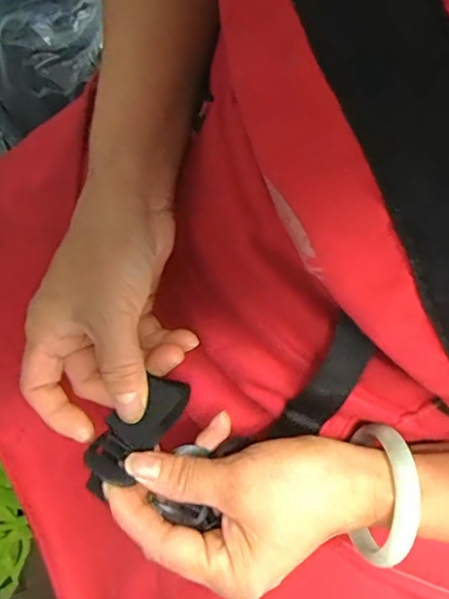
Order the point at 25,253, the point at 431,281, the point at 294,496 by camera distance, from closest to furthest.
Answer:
1. the point at 431,281
2. the point at 294,496
3. the point at 25,253

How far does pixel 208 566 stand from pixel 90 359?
0.410 feet

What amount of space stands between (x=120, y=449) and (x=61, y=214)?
0.619 ft

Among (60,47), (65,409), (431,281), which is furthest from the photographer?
(60,47)

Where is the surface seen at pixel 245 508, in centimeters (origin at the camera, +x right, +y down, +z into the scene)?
(1.0, 9.8, 25.0)

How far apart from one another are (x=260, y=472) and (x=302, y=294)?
89mm

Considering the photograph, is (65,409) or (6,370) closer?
(65,409)

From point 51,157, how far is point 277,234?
21.9 centimetres

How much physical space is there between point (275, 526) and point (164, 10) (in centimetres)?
28.9

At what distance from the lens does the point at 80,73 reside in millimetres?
734

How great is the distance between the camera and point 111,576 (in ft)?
1.271

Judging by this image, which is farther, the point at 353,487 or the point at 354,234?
the point at 353,487

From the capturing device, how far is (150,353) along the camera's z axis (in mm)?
298

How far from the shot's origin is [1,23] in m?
0.754

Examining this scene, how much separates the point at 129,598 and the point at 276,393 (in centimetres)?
19.7

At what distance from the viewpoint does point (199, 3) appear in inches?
12.19

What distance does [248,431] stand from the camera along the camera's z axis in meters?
0.343

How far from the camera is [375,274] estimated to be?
0.653ft

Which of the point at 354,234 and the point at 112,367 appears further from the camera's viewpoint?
the point at 112,367

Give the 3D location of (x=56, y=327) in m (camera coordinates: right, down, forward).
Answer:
(-0.089, 0.015, 0.283)

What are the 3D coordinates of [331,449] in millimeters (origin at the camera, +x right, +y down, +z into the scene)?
(53, 74, 261)

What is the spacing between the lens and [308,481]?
0.830ft

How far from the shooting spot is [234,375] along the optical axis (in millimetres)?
321
